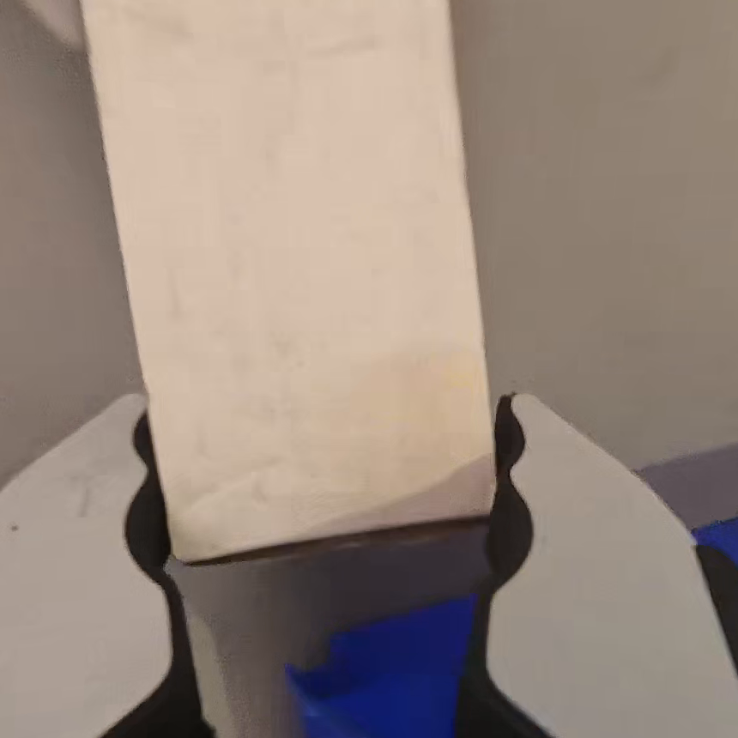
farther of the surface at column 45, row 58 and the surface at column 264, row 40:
The surface at column 45, row 58.
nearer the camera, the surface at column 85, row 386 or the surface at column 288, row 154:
The surface at column 288, row 154.
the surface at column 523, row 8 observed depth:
241 mm.
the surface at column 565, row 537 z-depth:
90 mm.
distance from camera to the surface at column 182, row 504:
99 mm.
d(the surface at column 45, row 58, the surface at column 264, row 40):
125 mm.
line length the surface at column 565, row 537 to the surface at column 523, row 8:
204 mm.
